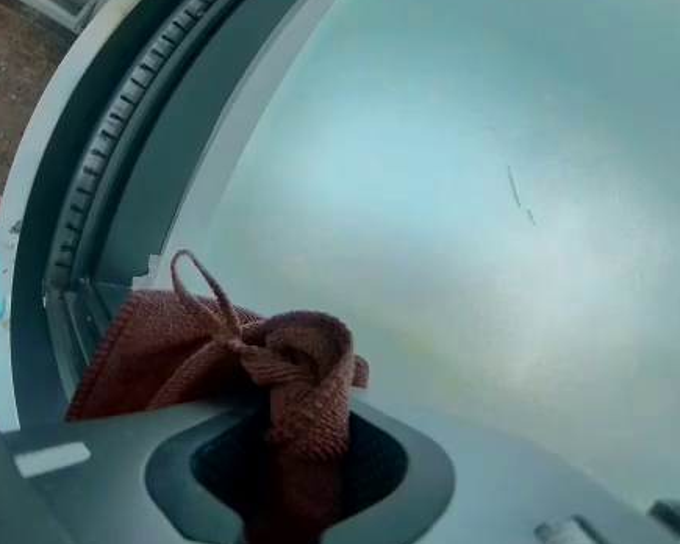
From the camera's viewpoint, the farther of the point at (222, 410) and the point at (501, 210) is the point at (501, 210).
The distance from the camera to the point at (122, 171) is 12.2 cm.
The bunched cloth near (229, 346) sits 8.4 cm from the camera.
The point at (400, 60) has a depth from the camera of 12.8 cm.
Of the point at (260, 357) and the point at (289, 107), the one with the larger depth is the point at (289, 107).
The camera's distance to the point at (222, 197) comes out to 15.8 cm.
